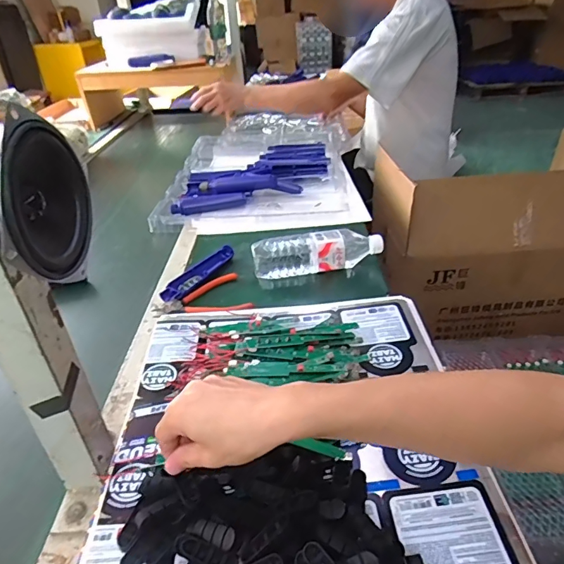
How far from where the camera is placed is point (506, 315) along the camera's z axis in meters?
1.135

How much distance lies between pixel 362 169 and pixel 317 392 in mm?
1352

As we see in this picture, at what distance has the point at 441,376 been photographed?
339 mm

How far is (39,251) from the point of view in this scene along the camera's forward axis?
0.911ft

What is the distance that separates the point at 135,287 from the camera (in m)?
0.792

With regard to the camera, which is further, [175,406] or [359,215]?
[359,215]

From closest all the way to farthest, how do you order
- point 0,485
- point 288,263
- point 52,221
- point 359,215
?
1. point 52,221
2. point 0,485
3. point 288,263
4. point 359,215

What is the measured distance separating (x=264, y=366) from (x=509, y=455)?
0.860 feet

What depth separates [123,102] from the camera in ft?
6.969

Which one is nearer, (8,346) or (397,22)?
(8,346)

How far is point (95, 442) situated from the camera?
1.410 ft

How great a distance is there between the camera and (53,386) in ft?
1.211

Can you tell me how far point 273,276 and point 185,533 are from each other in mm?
437

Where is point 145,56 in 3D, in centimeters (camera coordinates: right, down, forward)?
(-53.0, -87.9, 174.4)

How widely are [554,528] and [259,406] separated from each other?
558 millimetres

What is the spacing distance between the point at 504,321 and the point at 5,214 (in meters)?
1.170

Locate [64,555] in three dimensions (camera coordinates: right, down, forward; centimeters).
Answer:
(-19.3, 24.3, 39.6)

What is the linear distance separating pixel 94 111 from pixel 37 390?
81.33 inches

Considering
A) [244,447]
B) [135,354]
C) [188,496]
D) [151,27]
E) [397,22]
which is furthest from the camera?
[151,27]

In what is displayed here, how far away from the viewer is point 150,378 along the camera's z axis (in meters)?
0.556

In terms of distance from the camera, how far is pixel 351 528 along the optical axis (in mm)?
360

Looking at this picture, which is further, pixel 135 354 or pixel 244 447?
pixel 135 354

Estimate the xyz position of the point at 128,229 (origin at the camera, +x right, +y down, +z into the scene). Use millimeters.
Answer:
(-335, -115, 981)
